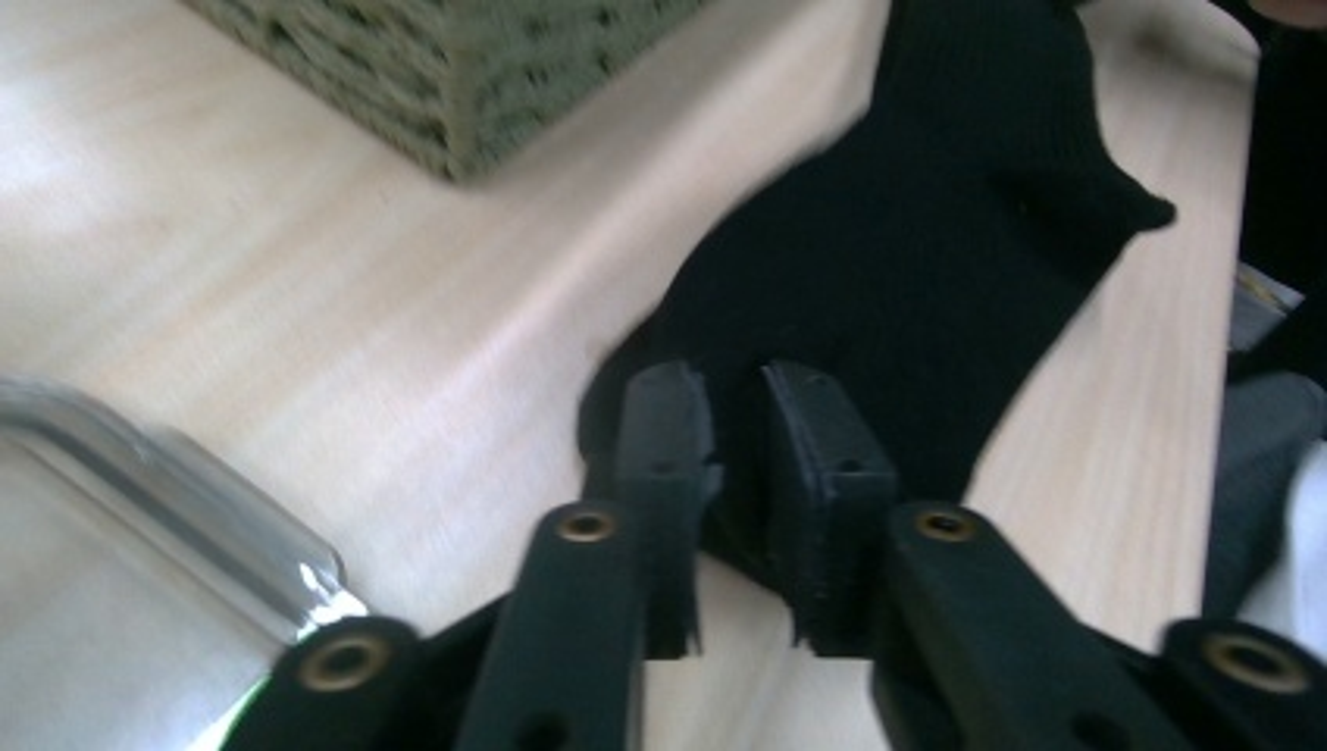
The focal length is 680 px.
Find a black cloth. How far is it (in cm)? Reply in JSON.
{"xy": [906, 267], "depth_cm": 17.6}
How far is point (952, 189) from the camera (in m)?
0.199
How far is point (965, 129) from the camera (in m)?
0.216
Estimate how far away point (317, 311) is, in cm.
14.0
